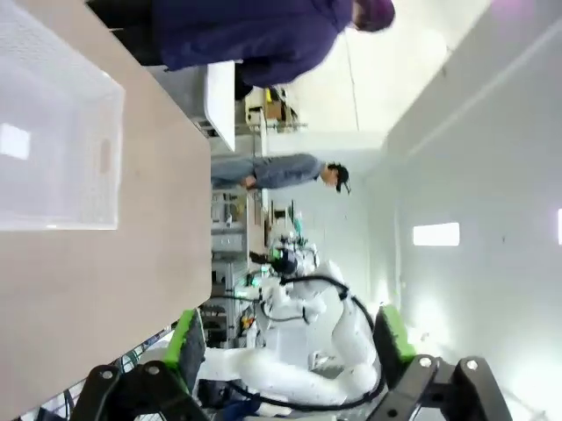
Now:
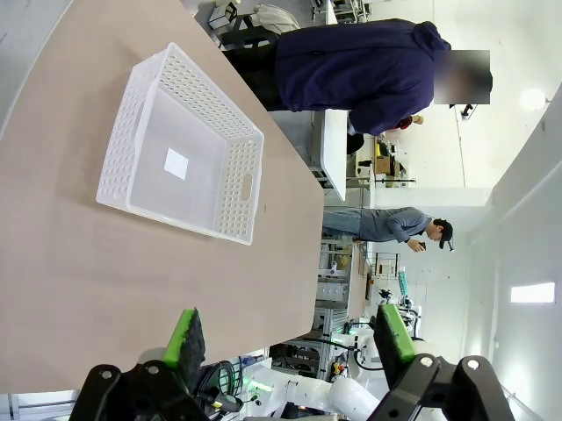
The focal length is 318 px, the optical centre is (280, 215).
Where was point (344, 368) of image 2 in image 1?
[253, 321]
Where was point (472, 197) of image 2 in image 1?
[367, 140]
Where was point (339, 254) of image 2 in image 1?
[234, 204]
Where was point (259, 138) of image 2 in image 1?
[117, 93]
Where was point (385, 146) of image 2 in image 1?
[275, 91]
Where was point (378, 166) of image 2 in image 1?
[269, 111]
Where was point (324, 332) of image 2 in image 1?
[227, 288]
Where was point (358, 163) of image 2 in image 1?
[248, 109]
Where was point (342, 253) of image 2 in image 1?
[237, 203]
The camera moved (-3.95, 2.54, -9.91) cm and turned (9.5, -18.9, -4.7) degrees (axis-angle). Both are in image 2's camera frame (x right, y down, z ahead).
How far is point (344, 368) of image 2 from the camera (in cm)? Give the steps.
In image 1: (253, 321)
Lens distortion: too large to triangulate
Depth ~ 252.2 cm
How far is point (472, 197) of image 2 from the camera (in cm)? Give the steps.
In image 1: (367, 140)
Lens distortion: too large to triangulate
Depth ~ 351.2 cm
